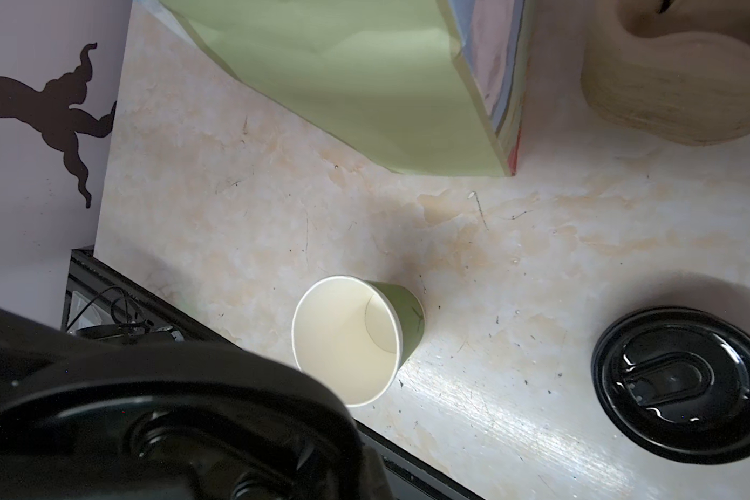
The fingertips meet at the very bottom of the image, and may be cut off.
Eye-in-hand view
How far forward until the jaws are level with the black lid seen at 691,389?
11.2 centimeters
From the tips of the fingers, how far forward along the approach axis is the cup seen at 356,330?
22.7 centimeters
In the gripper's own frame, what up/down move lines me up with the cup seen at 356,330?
Down by 12.9 centimeters
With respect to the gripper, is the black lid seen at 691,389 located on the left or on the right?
Right
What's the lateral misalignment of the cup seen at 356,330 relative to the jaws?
Right by 1.3 centimeters
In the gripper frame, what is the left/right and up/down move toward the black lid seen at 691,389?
Right by 22.7 centimeters / down by 8.9 centimeters
